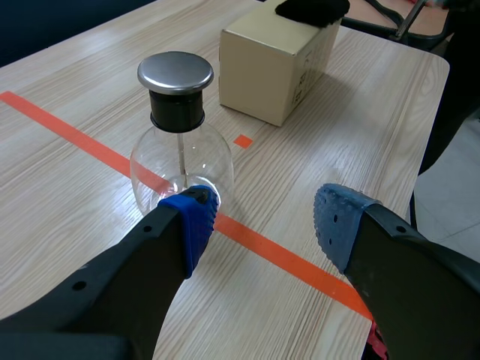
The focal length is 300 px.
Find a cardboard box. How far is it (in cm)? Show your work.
Pixel: (274, 56)
Edges: (248, 114), (285, 18)
Apparent span = √((285 − 248)² + (114 − 18)²) = 103 px
Actual span ≈ 12.6 cm
Depth = focal length × actual span ÷ apparent span = 300 × 12.6 ÷ 103 = 36.7 cm
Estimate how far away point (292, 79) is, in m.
0.345
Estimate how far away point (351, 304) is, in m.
0.256
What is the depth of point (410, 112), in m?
0.438
